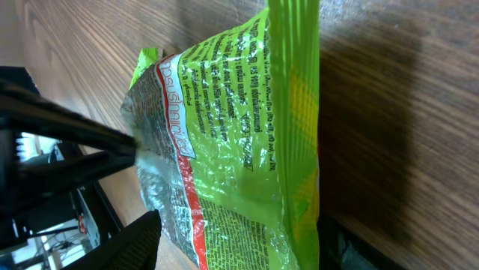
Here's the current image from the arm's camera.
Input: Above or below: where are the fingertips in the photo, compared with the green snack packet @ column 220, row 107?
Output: below
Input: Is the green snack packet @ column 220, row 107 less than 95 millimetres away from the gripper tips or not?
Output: yep
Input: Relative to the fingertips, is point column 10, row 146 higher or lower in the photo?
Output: higher
